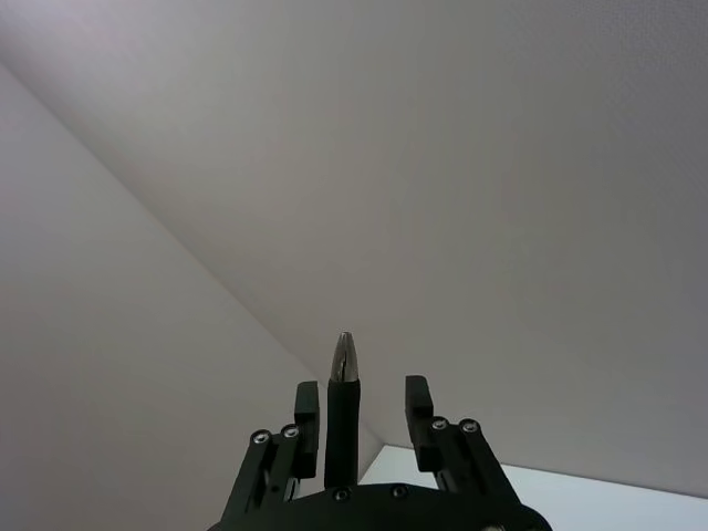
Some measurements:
[INFO] distance camera to the surface at <587, 415>: 393 millimeters.
[INFO] the surface at <32, 50> range from camera: 634 millimeters.
[INFO] the surface at <115, 240> z distance from camera: 791 millimeters.
[INFO] camera-to-surface at <509, 303> distance: 351 millimeters.
[INFO] farther one between the surface at <30, 166> and the surface at <77, 56>: The surface at <30, 166>.
[INFO] the surface at <287, 30> depth value: 292 millimeters.
